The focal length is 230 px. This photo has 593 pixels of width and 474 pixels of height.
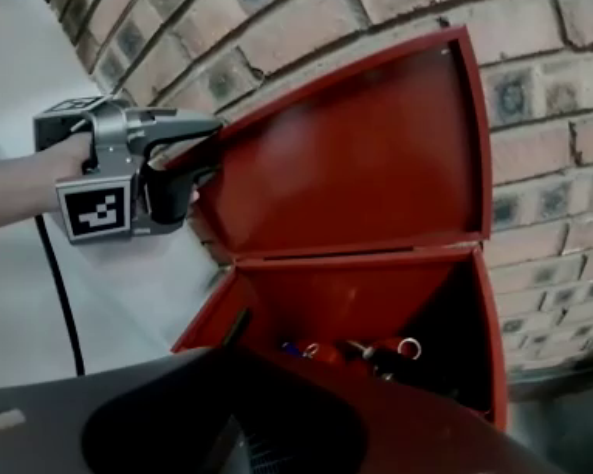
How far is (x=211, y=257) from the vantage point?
438mm

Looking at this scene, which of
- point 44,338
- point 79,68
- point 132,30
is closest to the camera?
point 132,30

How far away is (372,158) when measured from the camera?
22.5 centimetres

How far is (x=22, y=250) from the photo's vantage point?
0.756 feet

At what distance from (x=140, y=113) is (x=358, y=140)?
8.34 inches

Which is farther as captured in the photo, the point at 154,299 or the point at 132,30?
the point at 154,299

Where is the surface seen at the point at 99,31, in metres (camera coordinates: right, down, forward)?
(-0.255, -0.297, 0.184)

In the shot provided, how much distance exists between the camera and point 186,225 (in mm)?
390

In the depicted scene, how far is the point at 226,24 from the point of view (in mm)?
180

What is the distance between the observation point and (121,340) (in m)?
0.350

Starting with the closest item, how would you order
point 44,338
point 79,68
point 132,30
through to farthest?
point 132,30
point 79,68
point 44,338

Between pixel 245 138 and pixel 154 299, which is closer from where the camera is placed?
pixel 245 138

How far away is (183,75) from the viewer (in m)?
0.223

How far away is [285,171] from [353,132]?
85mm

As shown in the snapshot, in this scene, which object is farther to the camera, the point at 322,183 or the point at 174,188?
the point at 322,183

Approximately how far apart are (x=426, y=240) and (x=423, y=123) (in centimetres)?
12.4

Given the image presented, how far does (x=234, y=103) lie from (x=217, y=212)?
0.164 m

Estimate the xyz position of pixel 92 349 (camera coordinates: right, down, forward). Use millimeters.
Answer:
(-373, 225, 310)

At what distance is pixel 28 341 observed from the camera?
229mm

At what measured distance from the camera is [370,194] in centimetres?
24.8

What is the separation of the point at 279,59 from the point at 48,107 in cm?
33.9

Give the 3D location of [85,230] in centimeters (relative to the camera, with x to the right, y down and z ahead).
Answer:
(-15.5, -0.4, 12.9)

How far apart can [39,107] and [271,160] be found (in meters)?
0.355
